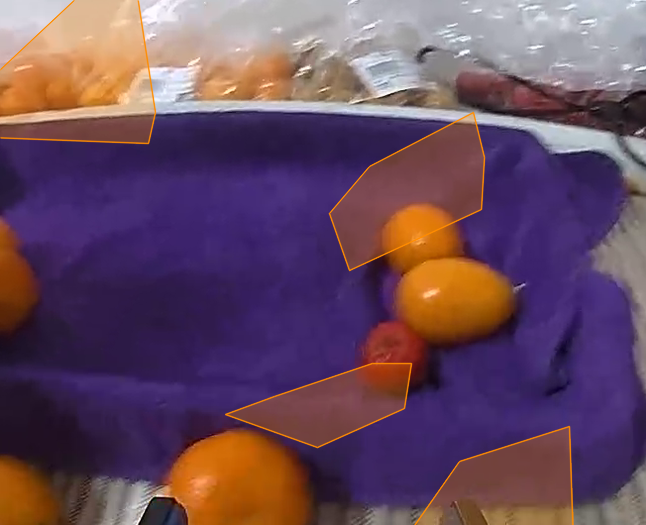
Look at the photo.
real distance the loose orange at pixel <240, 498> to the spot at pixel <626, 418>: 115 millimeters.
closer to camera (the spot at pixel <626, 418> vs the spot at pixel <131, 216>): The spot at pixel <626, 418>.
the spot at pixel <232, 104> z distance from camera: 356 millimeters.
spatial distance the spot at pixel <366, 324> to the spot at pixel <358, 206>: 88 millimeters.
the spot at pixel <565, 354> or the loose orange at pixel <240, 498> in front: The loose orange at pixel <240, 498>.
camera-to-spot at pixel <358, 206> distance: 305 millimeters.
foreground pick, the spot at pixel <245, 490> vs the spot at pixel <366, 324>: The spot at pixel <245, 490>.
